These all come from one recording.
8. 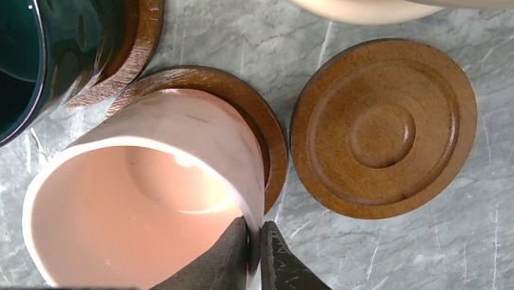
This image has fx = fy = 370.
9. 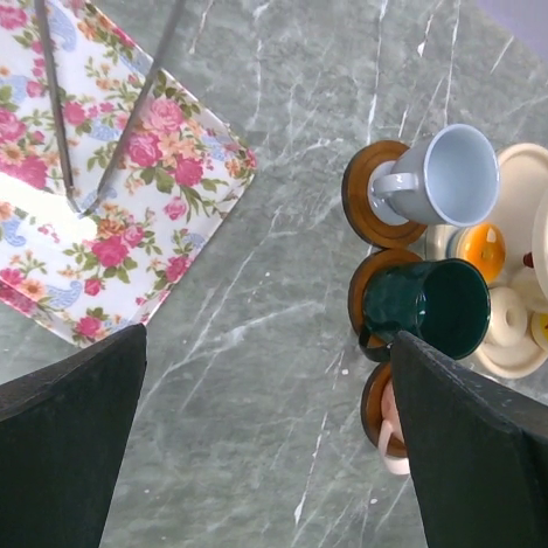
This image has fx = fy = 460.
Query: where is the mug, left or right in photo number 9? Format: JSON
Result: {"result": "right"}
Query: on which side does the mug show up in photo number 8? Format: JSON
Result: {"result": "left"}
